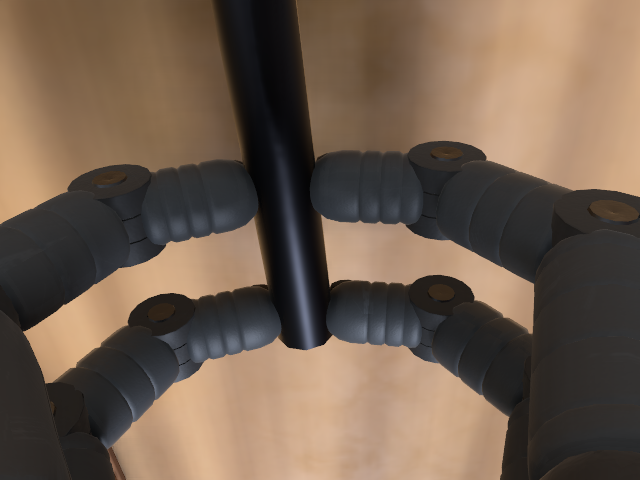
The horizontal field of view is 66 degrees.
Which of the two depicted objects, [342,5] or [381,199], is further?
[342,5]

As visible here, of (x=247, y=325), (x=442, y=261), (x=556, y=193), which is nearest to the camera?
(x=556, y=193)

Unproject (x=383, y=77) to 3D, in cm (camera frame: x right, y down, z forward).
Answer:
(1.8, -4.7, 14.3)

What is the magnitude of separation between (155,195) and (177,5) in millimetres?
62

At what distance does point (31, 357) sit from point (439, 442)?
21.6 centimetres

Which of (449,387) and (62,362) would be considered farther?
(449,387)

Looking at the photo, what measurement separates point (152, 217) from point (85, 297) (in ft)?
0.33

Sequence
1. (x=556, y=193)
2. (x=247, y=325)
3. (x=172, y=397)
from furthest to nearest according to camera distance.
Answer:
(x=172, y=397), (x=247, y=325), (x=556, y=193)

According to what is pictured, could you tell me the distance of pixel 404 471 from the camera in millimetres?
252

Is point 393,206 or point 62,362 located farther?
point 62,362

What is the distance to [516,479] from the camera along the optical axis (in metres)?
0.08

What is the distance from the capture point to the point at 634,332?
56 millimetres

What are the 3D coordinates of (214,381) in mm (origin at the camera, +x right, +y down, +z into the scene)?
(-45, 60, 208)

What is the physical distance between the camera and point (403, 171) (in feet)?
0.33

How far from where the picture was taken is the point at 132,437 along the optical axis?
0.23 metres

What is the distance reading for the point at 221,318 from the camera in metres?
0.12

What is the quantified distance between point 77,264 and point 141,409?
4.0 centimetres

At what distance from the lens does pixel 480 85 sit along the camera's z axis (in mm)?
146

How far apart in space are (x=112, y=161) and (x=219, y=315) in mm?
66

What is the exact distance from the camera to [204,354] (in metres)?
0.12

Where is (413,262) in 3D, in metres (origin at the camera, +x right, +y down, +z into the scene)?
(0.034, 0.008, 0.180)

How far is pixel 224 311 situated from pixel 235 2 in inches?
2.74

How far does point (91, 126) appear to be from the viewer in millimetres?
146
